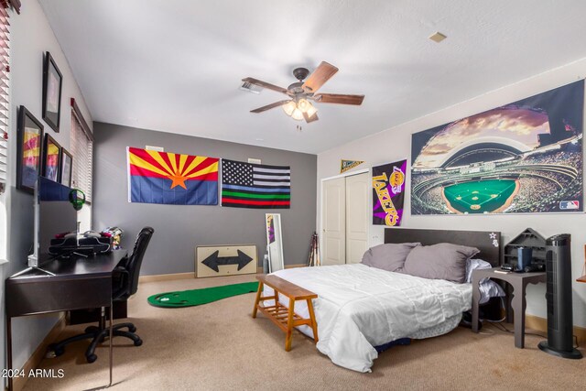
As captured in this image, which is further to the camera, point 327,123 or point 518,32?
point 327,123

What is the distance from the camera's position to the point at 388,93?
3.46 metres

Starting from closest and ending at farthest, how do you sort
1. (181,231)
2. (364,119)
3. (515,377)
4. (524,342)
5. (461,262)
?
(515,377) → (524,342) → (461,262) → (364,119) → (181,231)

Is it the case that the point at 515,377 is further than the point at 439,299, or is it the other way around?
the point at 439,299

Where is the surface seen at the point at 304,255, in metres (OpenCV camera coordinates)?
(0.25, 1.35, 6.46)

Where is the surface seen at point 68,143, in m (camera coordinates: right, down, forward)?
(-2.41, -0.56, 3.11)

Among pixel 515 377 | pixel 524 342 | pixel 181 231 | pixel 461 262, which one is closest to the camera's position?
pixel 515 377

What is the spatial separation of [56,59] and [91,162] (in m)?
2.47

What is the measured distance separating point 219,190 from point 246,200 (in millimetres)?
586

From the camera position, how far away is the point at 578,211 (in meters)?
2.70

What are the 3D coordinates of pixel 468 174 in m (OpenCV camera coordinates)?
(2.15, -0.26, 3.56)

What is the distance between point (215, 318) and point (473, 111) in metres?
3.94

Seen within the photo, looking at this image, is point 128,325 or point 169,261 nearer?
point 128,325

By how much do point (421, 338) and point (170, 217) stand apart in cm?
427

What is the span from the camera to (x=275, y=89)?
8.90ft

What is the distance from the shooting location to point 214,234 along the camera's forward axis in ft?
18.1

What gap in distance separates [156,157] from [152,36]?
2985 mm

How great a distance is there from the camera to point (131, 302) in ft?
12.4

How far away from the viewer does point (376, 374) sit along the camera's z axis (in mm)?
2109

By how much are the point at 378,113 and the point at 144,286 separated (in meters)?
4.46

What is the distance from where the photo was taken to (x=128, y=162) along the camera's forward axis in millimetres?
4859

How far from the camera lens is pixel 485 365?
2.24 meters

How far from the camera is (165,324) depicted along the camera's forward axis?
3.04 metres
